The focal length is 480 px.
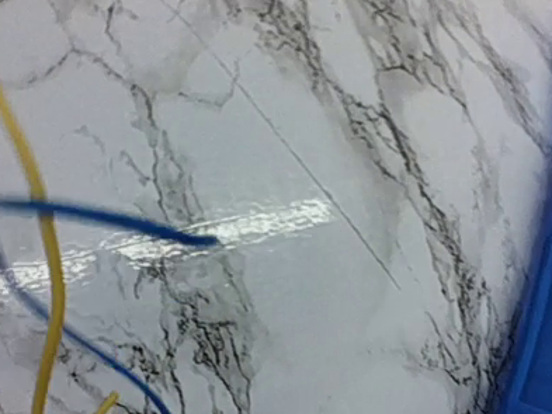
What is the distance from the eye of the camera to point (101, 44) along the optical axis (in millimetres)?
179

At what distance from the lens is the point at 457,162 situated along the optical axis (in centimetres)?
22.9

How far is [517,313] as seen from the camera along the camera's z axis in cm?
23.0

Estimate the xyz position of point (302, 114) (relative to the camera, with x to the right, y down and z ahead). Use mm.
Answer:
(11, -39, 203)

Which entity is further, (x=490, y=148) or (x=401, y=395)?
(x=490, y=148)

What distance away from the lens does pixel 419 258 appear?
21.3 cm

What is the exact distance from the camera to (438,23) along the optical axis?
239 mm

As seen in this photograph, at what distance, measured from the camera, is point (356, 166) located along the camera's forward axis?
0.684 feet

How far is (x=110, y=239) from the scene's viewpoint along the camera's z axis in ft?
0.557

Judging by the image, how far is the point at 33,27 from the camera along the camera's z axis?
0.558 ft

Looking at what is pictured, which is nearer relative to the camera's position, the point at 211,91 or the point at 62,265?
the point at 62,265

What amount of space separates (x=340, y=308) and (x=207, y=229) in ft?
0.210

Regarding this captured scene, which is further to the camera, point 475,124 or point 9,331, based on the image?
point 475,124

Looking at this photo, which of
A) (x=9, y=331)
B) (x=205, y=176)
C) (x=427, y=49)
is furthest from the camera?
(x=427, y=49)

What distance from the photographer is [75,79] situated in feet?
0.569

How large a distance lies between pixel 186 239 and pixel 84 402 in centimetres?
7.2

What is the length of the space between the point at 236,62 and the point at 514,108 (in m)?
0.160

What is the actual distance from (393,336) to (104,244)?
0.127 metres

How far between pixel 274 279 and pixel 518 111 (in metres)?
0.175

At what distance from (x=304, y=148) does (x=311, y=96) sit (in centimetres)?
2.4

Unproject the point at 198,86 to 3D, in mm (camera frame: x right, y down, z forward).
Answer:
(-31, -49, 190)

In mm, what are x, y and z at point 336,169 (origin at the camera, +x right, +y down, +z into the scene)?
(26, -16, 205)

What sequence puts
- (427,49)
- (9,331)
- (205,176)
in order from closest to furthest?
(9,331)
(205,176)
(427,49)
